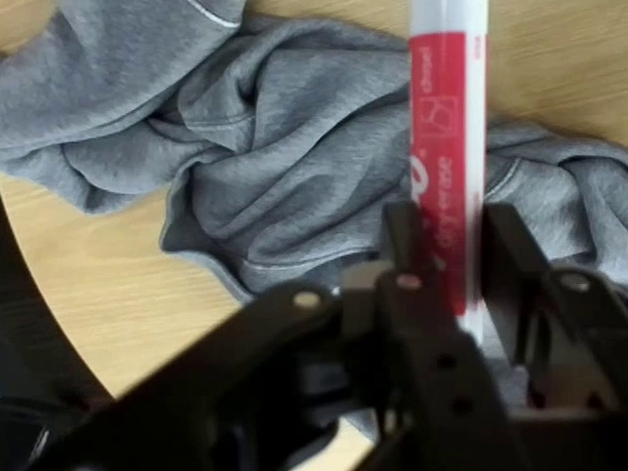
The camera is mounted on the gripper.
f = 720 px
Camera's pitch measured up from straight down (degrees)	33
